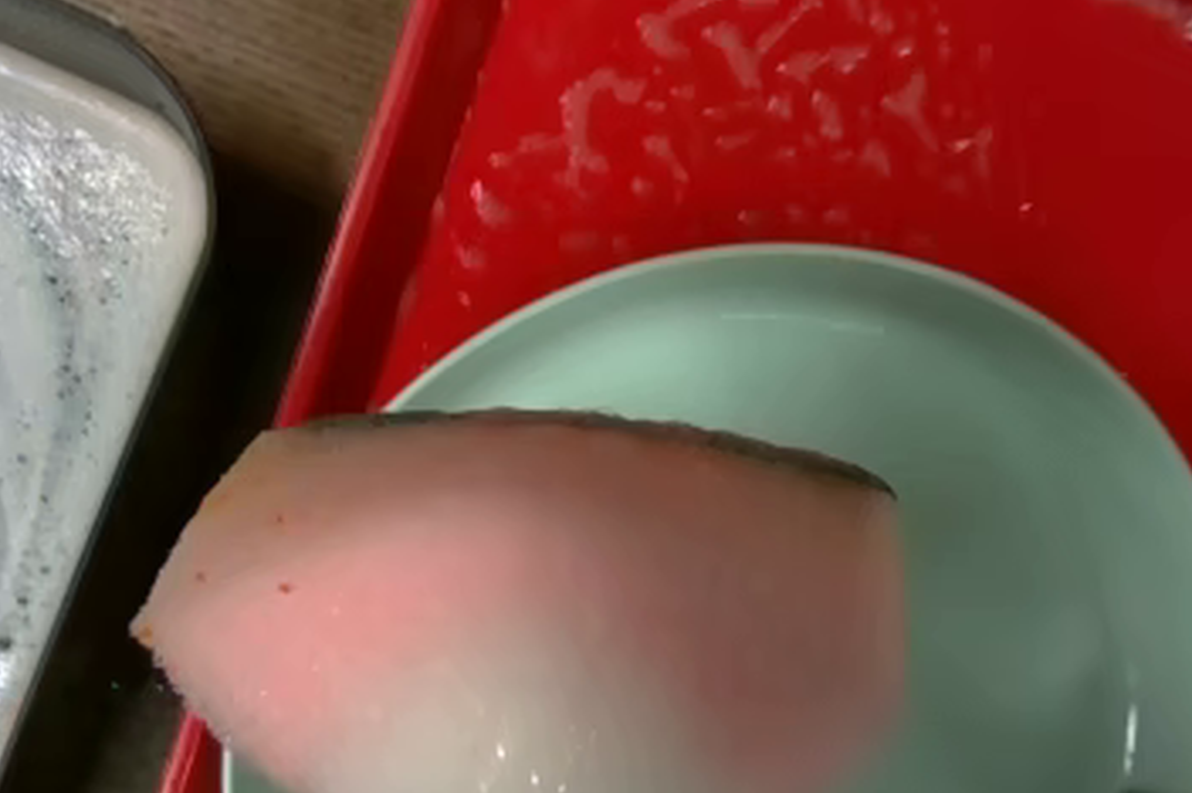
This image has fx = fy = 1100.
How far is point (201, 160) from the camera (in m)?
0.181
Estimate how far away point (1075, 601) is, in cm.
21.2
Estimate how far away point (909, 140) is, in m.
0.196
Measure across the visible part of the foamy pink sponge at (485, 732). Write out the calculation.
Physical size ~ 5.2 cm
Edges: (215, 732), (892, 732)
Size in pixels = 892 - 215 = 677 px
